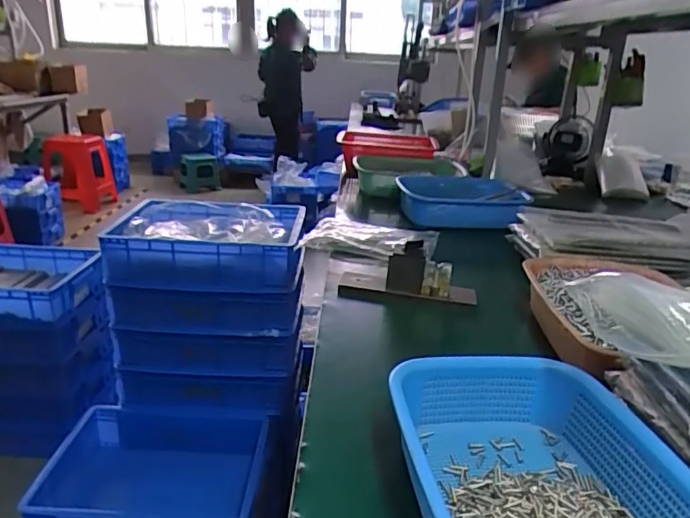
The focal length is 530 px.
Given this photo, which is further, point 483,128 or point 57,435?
point 483,128

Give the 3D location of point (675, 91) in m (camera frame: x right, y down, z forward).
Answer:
(0.879, -0.445, 1.422)

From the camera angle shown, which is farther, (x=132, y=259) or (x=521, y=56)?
(x=521, y=56)

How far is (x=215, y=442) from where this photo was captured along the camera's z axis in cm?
123.8

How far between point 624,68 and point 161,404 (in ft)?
4.582

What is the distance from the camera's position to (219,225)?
1291mm

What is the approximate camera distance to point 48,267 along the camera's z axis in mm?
1560

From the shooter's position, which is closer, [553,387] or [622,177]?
[553,387]

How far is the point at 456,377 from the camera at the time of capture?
526 mm

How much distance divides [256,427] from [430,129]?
117.6cm

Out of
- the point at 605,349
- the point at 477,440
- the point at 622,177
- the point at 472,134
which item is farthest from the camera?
the point at 472,134

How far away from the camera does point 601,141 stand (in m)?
1.444

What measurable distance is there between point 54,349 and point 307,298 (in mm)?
1252

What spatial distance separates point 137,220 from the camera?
123.6cm

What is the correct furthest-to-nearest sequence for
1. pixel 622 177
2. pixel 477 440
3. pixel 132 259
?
pixel 622 177 > pixel 132 259 > pixel 477 440

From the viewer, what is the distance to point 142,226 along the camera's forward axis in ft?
4.032

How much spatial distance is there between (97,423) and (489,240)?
3.156 ft

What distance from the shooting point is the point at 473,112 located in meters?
1.676

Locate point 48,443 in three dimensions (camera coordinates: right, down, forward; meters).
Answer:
(-0.798, 0.497, 1.439)

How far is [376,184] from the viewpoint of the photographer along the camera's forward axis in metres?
1.366

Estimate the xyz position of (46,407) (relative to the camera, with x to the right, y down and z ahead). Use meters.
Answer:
(-0.799, 0.398, 1.427)

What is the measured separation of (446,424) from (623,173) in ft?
3.638

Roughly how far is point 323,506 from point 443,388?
0.163 m
